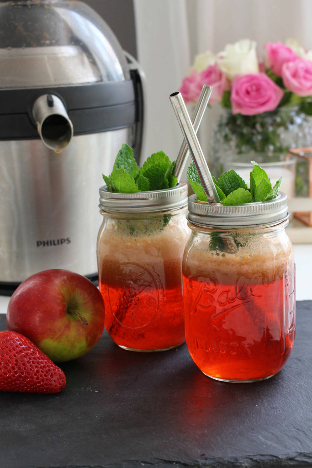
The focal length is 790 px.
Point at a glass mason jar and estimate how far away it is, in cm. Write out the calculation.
Location: (238, 290)
Endpoints: (238, 206), (240, 381)
Size in the image = sqrt((240 - 238)^2 + (381 - 206)^2) = 175 px
Real size: about 12.6 cm
Distance from the camera = focal length * real size / size in the image = 790 * 12.6 / 175 = 56.9 cm
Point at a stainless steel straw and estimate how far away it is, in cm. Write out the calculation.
Location: (194, 147)
Endpoints: (173, 93), (214, 201)
Size in the image = sqrt((214 - 173)^2 + (201 - 93)^2) = 116 px
Real size: about 8.1 cm
Distance from the camera = focal length * real size / size in the image = 790 * 8.1 / 116 = 55.2 cm
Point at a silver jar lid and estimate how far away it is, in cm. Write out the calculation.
Location: (238, 213)
Endpoints: (187, 216), (288, 211)
Size in the image = sqrt((288 - 187)^2 + (216 - 211)^2) = 101 px
Real size: about 7.0 cm
Distance from the camera = focal length * real size / size in the image = 790 * 7.0 / 101 = 54.8 cm
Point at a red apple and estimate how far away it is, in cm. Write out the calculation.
Location: (58, 313)
Endpoints: (13, 294), (102, 332)
Size in the image = sqrt((102 - 13)^2 + (332 - 294)^2) = 97 px
Real size: about 7.6 cm
Distance from the camera = focal length * real size / size in the image = 790 * 7.6 / 97 = 61.9 cm
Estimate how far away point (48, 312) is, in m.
0.60
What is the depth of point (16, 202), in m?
0.76
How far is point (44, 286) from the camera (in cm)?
61.8
